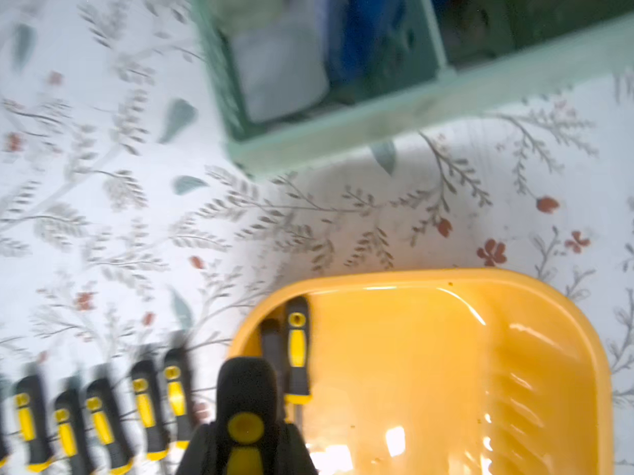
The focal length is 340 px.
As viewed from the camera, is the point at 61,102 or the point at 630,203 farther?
the point at 630,203

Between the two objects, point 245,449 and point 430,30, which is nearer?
point 245,449

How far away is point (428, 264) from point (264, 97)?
0.460 ft

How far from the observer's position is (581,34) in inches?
5.37

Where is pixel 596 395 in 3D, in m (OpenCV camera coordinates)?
(0.115, 0.063, 0.169)

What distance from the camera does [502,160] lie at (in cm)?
23.1

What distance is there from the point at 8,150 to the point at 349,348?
26.7cm

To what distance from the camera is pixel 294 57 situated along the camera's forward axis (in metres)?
0.212

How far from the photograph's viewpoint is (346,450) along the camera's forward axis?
0.228 m

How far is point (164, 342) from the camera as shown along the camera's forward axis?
0.720 feet

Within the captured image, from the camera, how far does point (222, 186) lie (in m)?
0.219

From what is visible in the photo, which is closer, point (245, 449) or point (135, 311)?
point (245, 449)

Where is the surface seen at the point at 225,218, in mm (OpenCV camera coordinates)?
(-62, -12, 220)

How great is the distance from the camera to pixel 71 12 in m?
0.207

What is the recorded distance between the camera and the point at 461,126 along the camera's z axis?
0.228 metres

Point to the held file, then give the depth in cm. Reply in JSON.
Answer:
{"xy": [245, 386], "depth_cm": 7.4}

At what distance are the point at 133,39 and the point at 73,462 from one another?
27.3cm

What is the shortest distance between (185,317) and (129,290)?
44mm
